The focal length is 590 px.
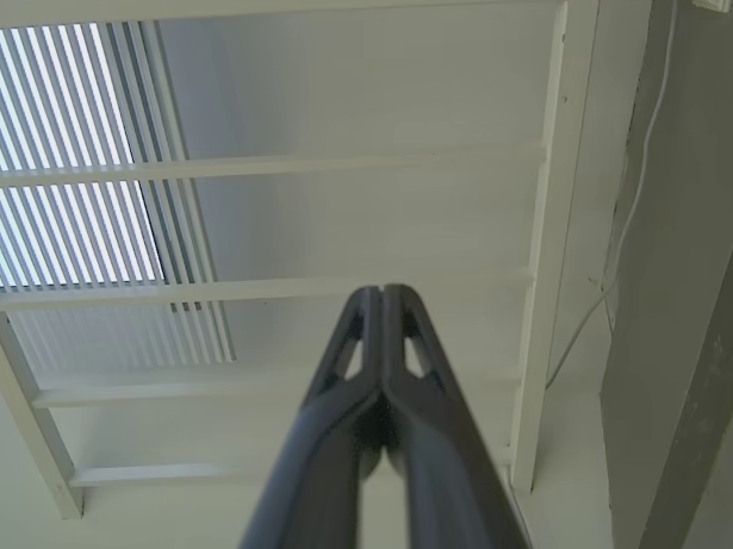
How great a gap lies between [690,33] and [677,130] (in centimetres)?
11.1

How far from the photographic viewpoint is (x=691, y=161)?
68.1 cm

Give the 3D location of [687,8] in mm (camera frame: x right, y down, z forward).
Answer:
(371, -309, 664)

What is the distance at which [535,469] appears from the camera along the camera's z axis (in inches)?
45.59

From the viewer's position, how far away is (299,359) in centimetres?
117.2

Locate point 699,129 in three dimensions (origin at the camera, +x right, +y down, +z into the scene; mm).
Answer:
(379, -166, 661)

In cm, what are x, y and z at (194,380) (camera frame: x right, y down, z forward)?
(-34.1, 21.0, 115.7)

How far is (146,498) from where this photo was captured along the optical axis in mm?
1125

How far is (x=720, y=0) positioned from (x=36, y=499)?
53.27 inches

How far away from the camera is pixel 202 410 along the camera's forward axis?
1148mm

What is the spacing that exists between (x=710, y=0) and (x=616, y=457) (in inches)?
27.49

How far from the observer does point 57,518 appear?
1.113 m

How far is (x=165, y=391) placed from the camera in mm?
1107

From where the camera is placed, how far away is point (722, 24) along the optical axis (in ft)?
1.977

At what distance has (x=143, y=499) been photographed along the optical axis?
1123 millimetres
